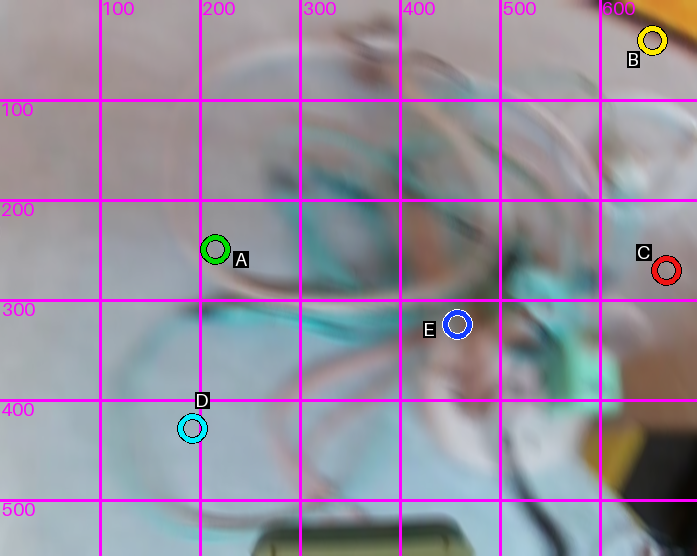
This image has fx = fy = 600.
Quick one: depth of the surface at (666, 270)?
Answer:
38.5 cm
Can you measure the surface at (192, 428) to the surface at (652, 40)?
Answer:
49.8 cm
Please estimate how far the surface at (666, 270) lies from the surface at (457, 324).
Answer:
17.8 cm
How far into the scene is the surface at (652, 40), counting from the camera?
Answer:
46.0 cm
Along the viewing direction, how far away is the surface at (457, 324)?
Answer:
33.7 cm
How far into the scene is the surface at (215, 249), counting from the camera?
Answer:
33.4 cm
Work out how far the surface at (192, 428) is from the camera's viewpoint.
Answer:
30.3 cm
